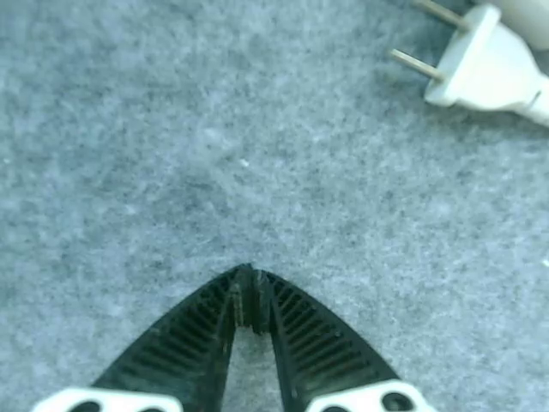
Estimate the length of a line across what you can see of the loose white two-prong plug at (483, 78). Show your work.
True size: about 2.4 cm
Endpoints: (446, 106), (527, 46)
Size in the image = sqrt((527 - 446)^2 + (106 - 46)^2) = 101 px
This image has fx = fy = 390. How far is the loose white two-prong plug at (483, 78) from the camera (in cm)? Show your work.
Depth = focal length * true size / size in the image = 390 * 2.4 / 101 = 9.3 cm
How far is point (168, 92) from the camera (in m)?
0.104
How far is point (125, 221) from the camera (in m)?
0.113
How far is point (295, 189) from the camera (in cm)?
11.1
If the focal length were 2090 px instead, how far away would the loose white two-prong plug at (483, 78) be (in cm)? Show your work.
Depth = focal length * true size / size in the image = 2090 * 2.4 / 101 = 49.7 cm
